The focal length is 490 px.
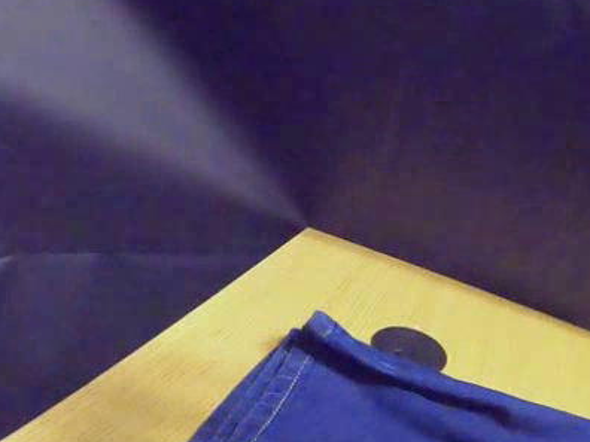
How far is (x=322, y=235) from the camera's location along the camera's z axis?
46.3 centimetres

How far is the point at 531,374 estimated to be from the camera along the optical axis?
0.966 ft

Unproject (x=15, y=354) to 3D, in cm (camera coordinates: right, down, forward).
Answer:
(-25.4, 13.7, 36.6)

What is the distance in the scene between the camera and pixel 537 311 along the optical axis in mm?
386

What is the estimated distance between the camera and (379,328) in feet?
1.08

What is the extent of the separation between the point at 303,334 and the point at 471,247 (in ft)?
0.59

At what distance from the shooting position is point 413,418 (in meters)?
0.24

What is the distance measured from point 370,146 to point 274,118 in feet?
0.27

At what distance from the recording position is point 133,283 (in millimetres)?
434

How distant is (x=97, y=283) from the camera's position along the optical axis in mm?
419

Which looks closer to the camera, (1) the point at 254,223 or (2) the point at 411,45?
(2) the point at 411,45

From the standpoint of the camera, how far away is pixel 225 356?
0.861 ft

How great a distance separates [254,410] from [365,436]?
0.201ft

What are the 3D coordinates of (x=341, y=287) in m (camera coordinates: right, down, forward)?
(0.038, 0.060, 0.377)

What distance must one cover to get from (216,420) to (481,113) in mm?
276

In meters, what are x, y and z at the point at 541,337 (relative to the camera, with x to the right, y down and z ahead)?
(0.206, 0.101, 0.345)

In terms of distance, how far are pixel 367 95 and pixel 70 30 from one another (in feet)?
0.82

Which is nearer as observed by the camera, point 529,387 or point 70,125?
point 529,387

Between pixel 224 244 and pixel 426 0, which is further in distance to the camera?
pixel 224 244

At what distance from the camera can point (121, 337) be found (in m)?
0.42

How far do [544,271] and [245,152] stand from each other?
0.28 m
